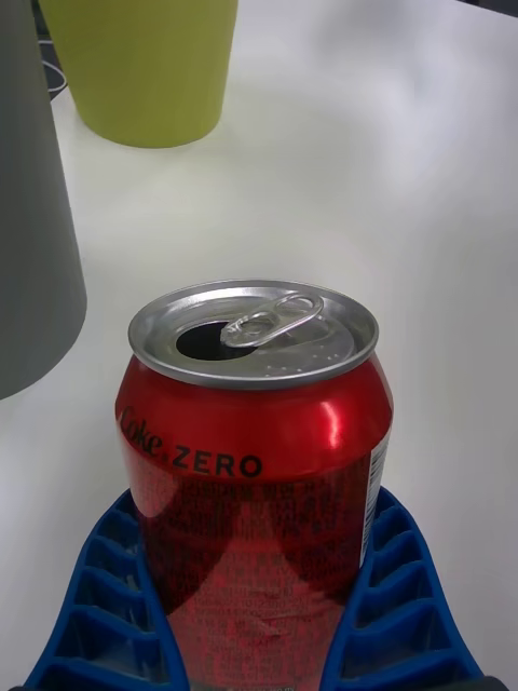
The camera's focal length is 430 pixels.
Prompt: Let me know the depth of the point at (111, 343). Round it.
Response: approx. 0.32 m

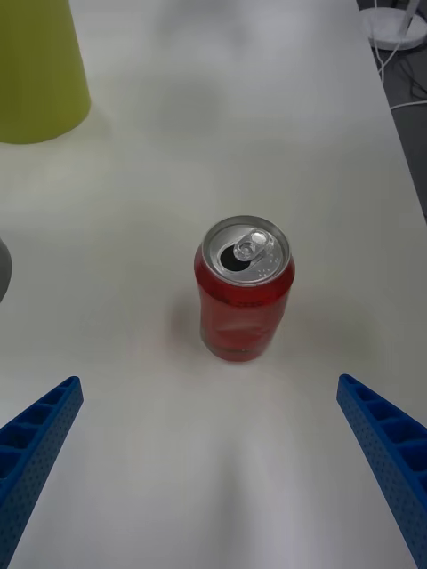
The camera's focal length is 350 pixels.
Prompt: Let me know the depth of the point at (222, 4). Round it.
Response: approx. 0.69 m

